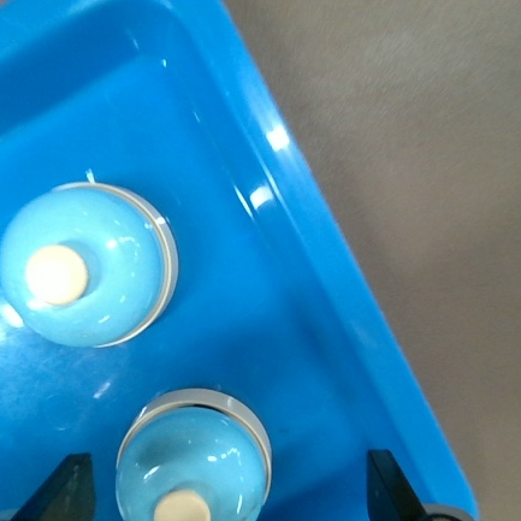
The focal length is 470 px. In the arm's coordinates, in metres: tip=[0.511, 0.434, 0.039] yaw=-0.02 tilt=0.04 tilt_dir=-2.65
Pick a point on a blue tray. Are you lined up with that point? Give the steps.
Blue tray: at (141, 95)
Where the gripper would land: (232, 445)
Offset right in the image ≈ -0.036 m
Offset up in the image ≈ 0.133 m
Image right, in the arm's axes = (cos(yaw), sin(yaw)) = (cos(-0.02), sin(-0.02)) = (1.000, -0.020)
Image up, in the arm's axes = (-sin(yaw), cos(yaw)) = (0.020, 1.000)
Move = offset right · image right + offset up · image up = -0.036 · (1.000, -0.020) + 0.133 · (0.020, 1.000) = (-0.033, 0.134) m
New position = tip + move = (0.511, 0.434) + (-0.033, 0.134) = (0.478, 0.568) m
Distance to move = √((-0.033)² + 0.134²) = 0.138 m
Lined up (within 0.02 m)? 0.138 ≥ 0.02, so no
